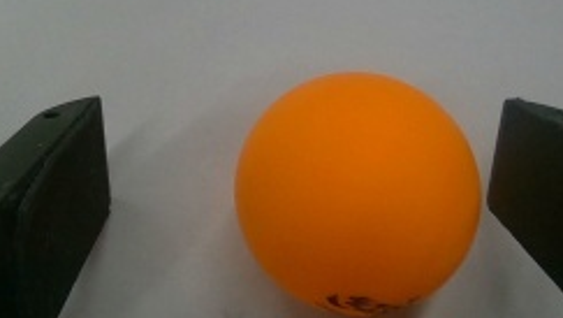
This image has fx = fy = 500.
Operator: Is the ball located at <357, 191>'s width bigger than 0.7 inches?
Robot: yep
